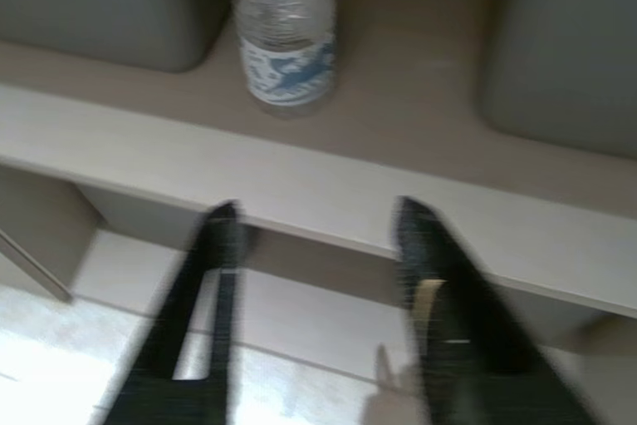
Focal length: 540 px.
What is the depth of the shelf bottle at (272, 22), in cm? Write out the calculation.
Physical span ≈ 6.9 cm
Opposite edges: (234, 22), (335, 22)
Span in the image = 335 - 234 = 101 px
Depth = focal length * physical span / span in the image = 540 * 6.9 / 101 = 36.9 cm
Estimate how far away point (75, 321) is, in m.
0.823
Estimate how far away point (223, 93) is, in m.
0.439
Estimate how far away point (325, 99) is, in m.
0.422
